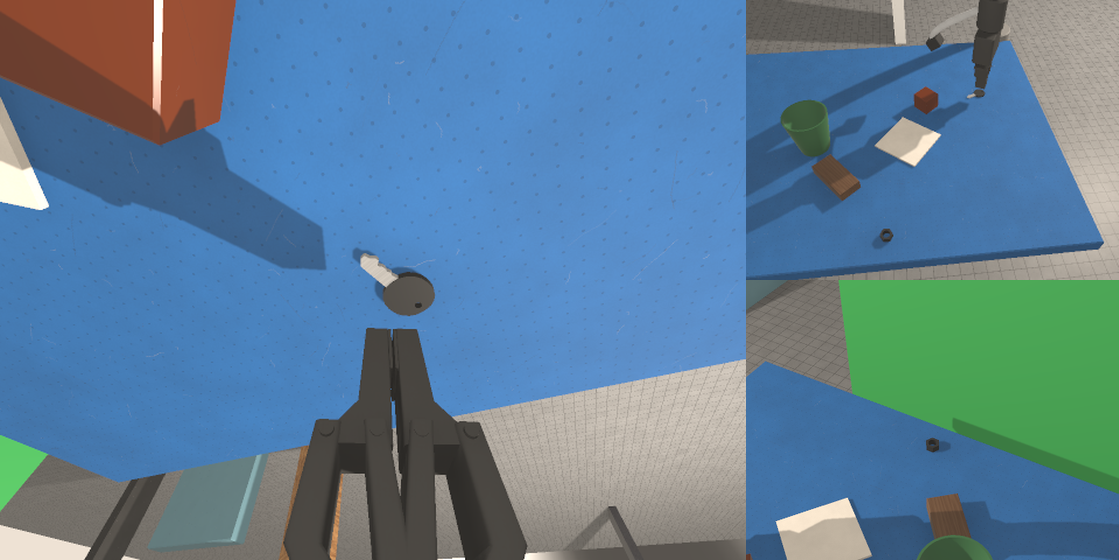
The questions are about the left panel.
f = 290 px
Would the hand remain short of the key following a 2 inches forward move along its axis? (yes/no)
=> no
